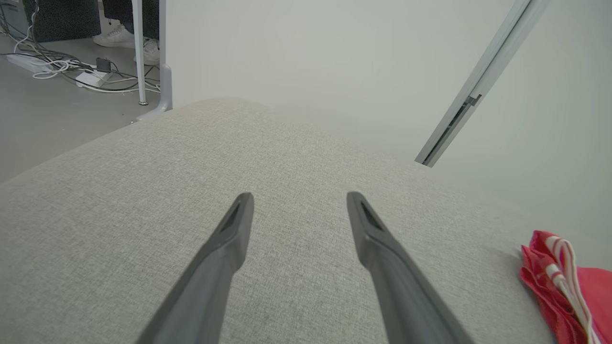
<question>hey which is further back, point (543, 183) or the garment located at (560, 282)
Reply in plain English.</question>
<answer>From the camera's viewpoint, the farther of point (543, 183) and the garment located at (560, 282) is point (543, 183).</answer>
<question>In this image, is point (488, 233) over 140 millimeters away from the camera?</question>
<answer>Yes.</answer>
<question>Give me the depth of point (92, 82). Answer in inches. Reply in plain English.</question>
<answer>From the lens, point (92, 82) is about 42.6 inches away.</answer>
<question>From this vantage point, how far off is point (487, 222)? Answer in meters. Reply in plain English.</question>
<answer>The camera is separated from point (487, 222) by 0.332 meters.</answer>
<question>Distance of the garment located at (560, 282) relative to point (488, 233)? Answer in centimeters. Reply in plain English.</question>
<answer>Measured point to point, point (488, 233) and the garment located at (560, 282) are 9.9 centimeters apart.</answer>
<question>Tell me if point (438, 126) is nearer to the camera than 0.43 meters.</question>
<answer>No.</answer>
